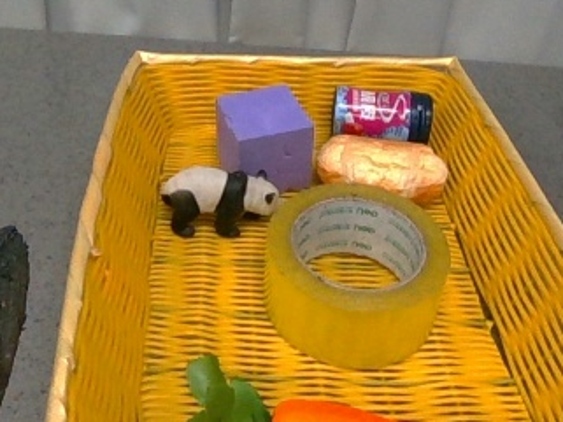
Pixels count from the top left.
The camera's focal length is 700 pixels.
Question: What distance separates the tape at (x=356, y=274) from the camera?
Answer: ~0.469m.

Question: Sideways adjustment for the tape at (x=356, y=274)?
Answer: Right by 0.064m.

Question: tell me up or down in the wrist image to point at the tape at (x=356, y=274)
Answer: Down.

